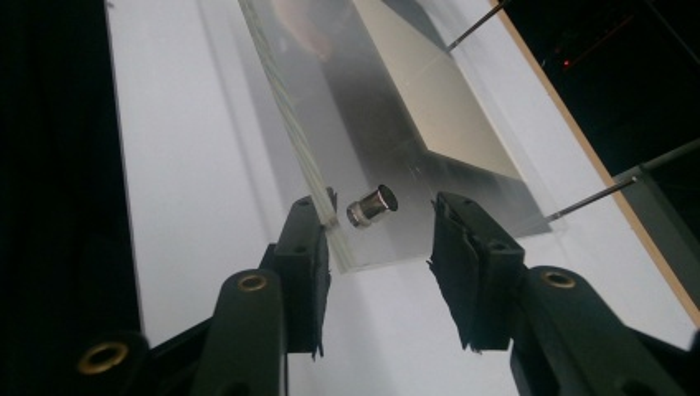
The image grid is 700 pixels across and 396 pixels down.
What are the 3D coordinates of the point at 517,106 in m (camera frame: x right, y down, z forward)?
(0.200, -0.108, 0.424)

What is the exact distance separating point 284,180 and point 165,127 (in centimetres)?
6.7

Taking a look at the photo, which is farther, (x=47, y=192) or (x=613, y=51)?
(x=613, y=51)

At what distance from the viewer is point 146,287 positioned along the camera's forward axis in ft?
0.48

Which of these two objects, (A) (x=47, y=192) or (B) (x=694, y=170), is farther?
(B) (x=694, y=170)

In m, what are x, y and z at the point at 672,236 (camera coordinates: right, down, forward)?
(1.259, 0.152, 1.388)

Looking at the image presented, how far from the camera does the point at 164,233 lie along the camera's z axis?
0.16m

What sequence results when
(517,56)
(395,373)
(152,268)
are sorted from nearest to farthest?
(152,268), (395,373), (517,56)

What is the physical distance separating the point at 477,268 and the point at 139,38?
0.22 meters

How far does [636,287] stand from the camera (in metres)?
0.36

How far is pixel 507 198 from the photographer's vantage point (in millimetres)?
319

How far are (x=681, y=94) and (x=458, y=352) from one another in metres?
1.79

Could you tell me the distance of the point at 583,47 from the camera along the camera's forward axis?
175.3cm

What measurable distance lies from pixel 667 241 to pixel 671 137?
43.0 cm

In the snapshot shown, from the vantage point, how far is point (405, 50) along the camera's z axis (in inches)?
13.47

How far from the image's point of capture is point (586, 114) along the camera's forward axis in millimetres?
1645

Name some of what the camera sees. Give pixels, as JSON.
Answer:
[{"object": "short metal stud", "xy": [372, 203]}]

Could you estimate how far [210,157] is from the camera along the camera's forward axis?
19.0 centimetres
